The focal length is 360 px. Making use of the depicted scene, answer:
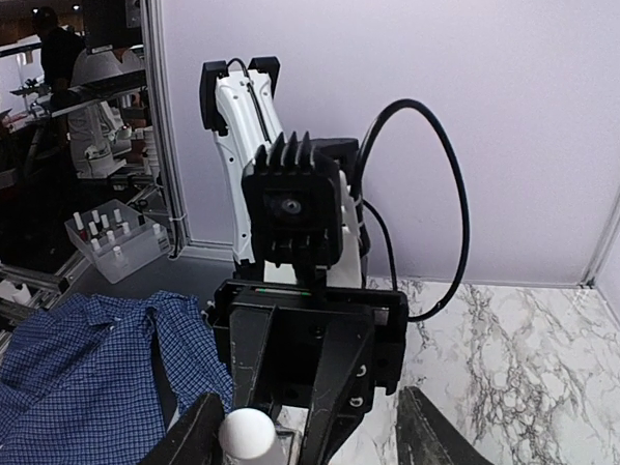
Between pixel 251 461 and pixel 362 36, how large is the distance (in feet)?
2.08

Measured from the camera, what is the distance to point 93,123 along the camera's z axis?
1082 millimetres

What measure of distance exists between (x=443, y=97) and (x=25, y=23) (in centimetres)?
385.5

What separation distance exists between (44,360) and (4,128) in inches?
111.87

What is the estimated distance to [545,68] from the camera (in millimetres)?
527

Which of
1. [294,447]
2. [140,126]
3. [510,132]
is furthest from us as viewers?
[140,126]

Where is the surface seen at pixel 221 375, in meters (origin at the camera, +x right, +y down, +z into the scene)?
(-0.124, 0.200, 0.463)

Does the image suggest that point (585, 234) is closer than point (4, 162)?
Yes

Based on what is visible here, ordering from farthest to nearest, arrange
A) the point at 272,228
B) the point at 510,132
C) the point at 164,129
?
the point at 164,129
the point at 510,132
the point at 272,228

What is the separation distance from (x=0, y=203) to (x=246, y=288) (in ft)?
9.88

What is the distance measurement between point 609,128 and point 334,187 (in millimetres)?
788

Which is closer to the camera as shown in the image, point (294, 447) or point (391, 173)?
point (294, 447)

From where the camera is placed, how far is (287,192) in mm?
130

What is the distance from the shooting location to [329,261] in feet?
0.49

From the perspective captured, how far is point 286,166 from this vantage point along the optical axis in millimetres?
123

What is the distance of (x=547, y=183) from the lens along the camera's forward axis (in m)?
0.64

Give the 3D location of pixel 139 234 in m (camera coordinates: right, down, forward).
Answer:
(-0.381, 0.005, 0.738)

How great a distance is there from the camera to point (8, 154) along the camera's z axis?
220.4 centimetres

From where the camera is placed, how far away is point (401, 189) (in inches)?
27.37

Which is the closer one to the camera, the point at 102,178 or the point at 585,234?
the point at 585,234

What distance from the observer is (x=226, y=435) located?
83mm

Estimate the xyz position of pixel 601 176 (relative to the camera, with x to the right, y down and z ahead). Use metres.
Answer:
(0.653, -0.122, 0.607)

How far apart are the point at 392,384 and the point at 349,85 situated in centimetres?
55.0
